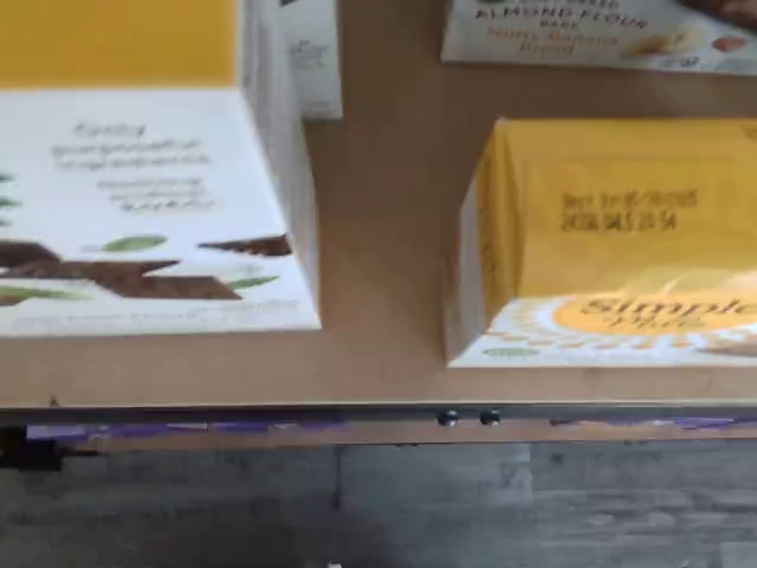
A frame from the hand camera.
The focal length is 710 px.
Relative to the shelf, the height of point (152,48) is 19.5 cm.
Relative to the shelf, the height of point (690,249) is 13.8 cm.
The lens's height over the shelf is 29.0 cm.
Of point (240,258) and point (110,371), point (240,258) is higher.
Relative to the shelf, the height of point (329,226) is 0.0 cm.
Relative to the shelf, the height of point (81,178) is 16.6 cm.
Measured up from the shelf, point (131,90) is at 19.4 cm.
